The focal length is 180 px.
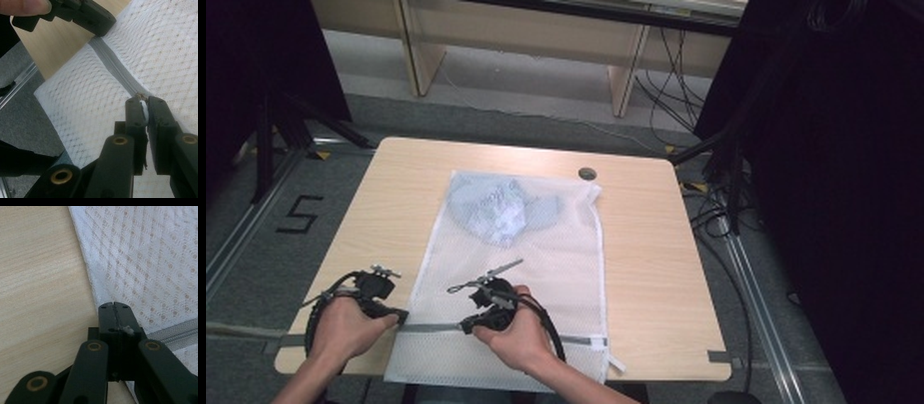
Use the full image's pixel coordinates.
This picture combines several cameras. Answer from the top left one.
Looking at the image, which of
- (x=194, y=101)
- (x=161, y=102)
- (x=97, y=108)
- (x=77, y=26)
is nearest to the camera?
(x=161, y=102)

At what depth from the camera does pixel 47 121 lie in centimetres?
106.6

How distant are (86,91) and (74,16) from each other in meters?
0.072

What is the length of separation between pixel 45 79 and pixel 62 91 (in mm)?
47

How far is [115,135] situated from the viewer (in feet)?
0.240

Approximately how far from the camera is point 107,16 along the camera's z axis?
0.187 metres

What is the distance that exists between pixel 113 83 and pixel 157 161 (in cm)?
11.4

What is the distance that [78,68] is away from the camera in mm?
201

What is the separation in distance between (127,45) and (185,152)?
149 millimetres

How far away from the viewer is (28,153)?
0.374 metres

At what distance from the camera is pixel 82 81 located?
193 millimetres

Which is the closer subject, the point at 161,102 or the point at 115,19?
the point at 161,102

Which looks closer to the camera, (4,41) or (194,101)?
(194,101)

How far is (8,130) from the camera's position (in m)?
1.202

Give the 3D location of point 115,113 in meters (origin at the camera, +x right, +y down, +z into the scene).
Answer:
(0.016, 0.014, 0.169)

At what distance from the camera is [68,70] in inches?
8.05

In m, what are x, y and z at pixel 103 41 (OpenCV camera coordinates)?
(0.006, -0.064, 0.201)
